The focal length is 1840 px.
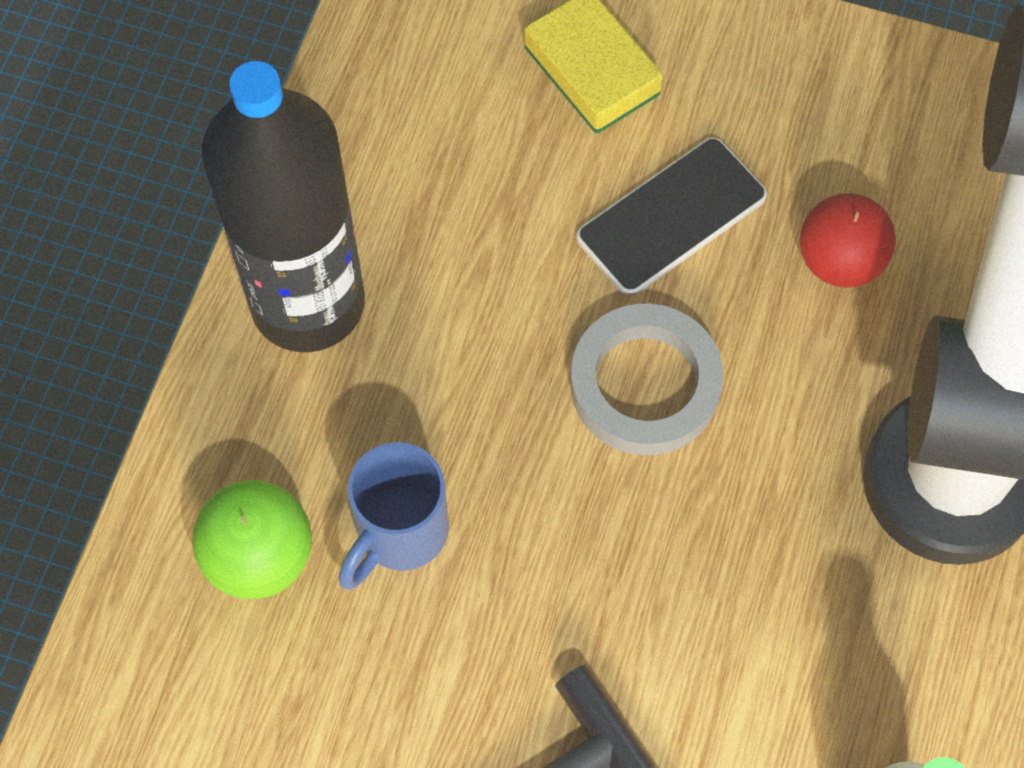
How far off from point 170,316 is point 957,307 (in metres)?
1.233

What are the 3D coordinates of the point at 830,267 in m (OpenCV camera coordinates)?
(0.235, -0.086, 1.359)

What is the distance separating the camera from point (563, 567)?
4.327ft

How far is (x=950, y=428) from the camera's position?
3.793ft

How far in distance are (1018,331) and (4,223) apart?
161.8 cm

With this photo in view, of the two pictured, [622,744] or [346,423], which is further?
[346,423]

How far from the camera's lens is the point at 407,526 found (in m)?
1.326

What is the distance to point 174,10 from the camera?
99.59 inches

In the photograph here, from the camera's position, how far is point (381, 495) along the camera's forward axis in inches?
52.56

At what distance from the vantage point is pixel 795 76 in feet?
4.835

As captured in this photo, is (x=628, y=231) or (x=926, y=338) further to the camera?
(x=628, y=231)

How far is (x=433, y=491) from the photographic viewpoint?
1.320 metres

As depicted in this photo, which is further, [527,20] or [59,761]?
[527,20]

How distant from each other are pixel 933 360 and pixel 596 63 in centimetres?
41.1

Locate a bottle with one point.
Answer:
(285, 211)

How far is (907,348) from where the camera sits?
1.384 meters

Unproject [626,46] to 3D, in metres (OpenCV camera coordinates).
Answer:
(0.090, -0.266, 1.449)

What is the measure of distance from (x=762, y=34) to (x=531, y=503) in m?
0.442
